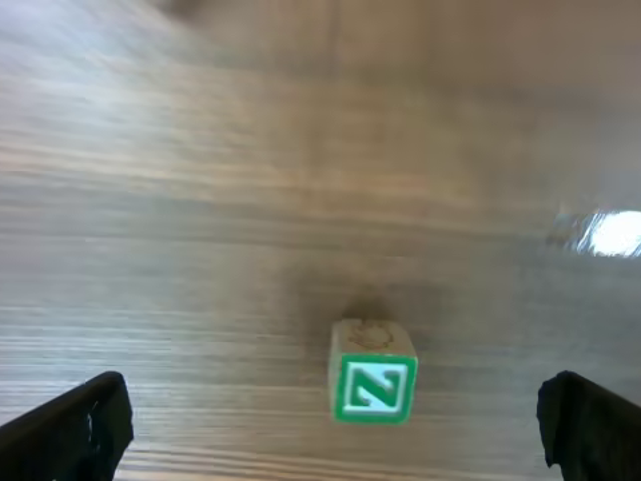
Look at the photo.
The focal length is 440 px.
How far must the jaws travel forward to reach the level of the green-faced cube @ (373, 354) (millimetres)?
55 millimetres.
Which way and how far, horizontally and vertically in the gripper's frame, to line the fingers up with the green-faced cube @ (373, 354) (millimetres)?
12 millimetres right; 36 millimetres down.
